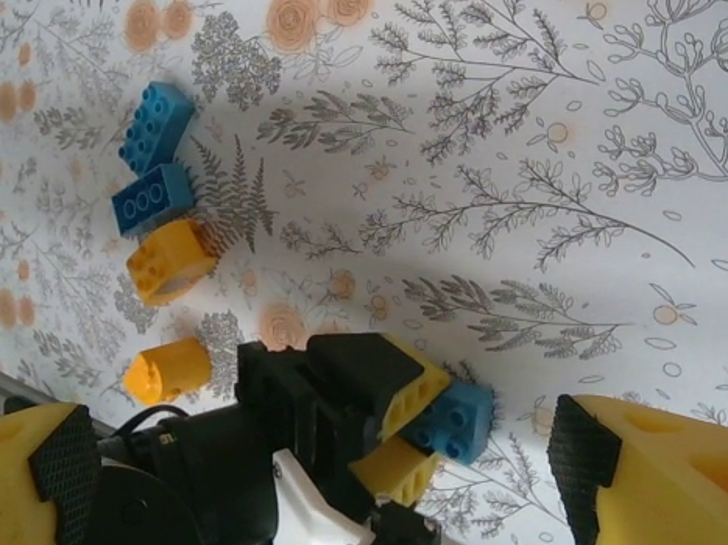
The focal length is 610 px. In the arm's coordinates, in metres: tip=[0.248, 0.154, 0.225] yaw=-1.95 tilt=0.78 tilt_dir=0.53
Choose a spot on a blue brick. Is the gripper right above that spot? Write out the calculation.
Blue brick: at (161, 195)
Spot straight below the gripper: (624, 278)
Gap right in the image ≈ -0.281 m
Gap up in the image ≈ 0.042 m
Image right, in the arm's axes = (cos(yaw), sin(yaw)) = (cos(-1.95), sin(-1.95)) = (-0.370, -0.929)
Image up, in the arm's axes = (-sin(yaw), cos(yaw)) = (0.929, -0.370)
Move = gap right × image right + gap up × image up = -0.281 × (-0.370, -0.929) + 0.042 × (0.929, -0.370) = (0.143, 0.246) m
New position = tip + move = (0.248, 0.154) + (0.143, 0.246) = (0.391, 0.400) m
Distance to move = √(0.143² + 0.246²) = 0.285 m
Lined up (within 0.02 m)? 0.285 ≥ 0.02, so no
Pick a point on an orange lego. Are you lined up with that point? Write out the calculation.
Orange lego: at (167, 371)
Spot straight below the gripper: (624, 278)
Gap right in the image ≈ -0.264 m
Gap up in the image ≈ -0.073 m
Image right, in the arm's axes = (cos(yaw), sin(yaw)) = (cos(-1.95), sin(-1.95)) = (-0.370, -0.929)
Image up, in the arm's axes = (-sin(yaw), cos(yaw)) = (0.929, -0.370)
Move = gap right × image right + gap up × image up = -0.264 × (-0.370, -0.929) + (-0.073) × (0.929, -0.370) = (0.030, 0.272) m
New position = tip + move = (0.248, 0.154) + (0.030, 0.272) = (0.278, 0.426) m
Distance to move = √(0.030² + 0.272²) = 0.274 m
Lined up (within 0.02 m)? 0.274 ≥ 0.02, so no
